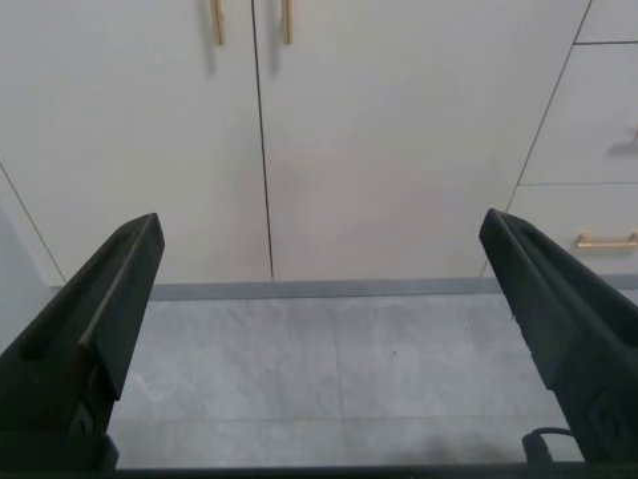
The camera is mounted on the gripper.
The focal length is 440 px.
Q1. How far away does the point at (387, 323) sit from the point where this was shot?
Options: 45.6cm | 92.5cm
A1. 92.5cm

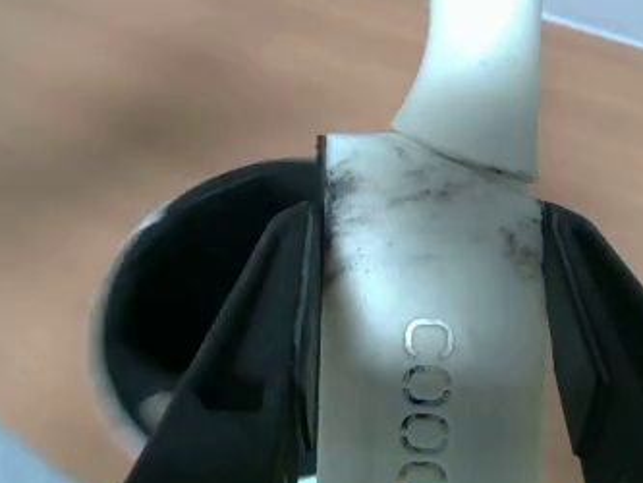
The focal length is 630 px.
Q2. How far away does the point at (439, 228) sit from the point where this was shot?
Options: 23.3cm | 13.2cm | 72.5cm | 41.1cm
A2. 13.2cm

